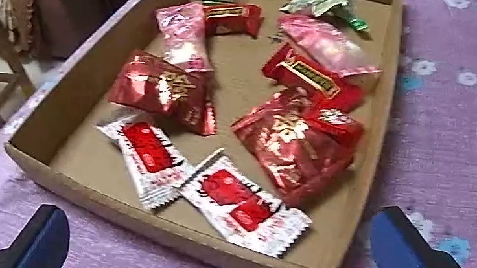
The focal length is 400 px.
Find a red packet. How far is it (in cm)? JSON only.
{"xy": [295, 72], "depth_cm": 26.8}
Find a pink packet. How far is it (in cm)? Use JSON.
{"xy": [180, 25], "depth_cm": 31.5}
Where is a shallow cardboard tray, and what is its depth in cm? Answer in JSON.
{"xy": [58, 145], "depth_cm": 26.2}
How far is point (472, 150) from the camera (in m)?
0.229
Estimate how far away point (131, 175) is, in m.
0.240
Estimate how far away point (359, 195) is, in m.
0.183
